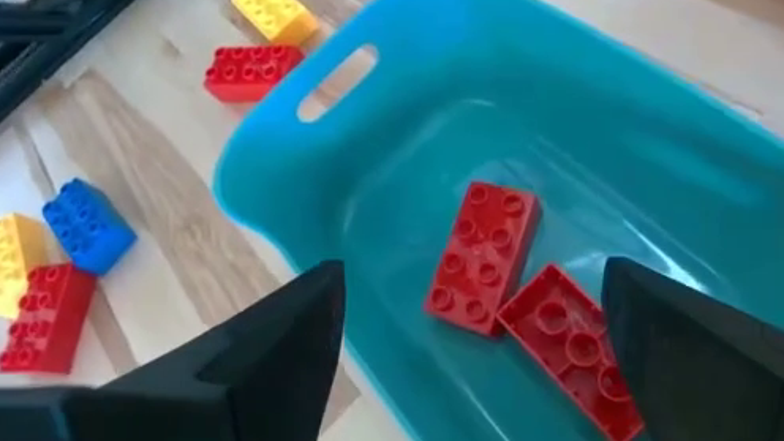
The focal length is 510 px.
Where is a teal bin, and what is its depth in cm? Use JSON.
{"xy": [506, 98], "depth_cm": 26.0}
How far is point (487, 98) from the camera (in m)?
0.27
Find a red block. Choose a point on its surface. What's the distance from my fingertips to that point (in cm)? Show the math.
Where the fingertips would meet: pixel (476, 278), depth ≈ 10.9 cm
Red block: pixel (478, 272), depth ≈ 21.7 cm
Ahead = object depth - fingertip depth = 21.7 - 10.9 = 10.8 cm
Right of the fingertips ≈ 1.1 cm
Down from the fingertips ≈ 1.6 cm
Total distance = √(ahead² + right² + down²) = √(10.8² + 1.1² + 1.6²) = 11.0 cm
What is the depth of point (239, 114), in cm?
34.0
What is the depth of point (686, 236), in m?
0.21
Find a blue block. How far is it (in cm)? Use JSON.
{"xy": [92, 229], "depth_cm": 30.9}
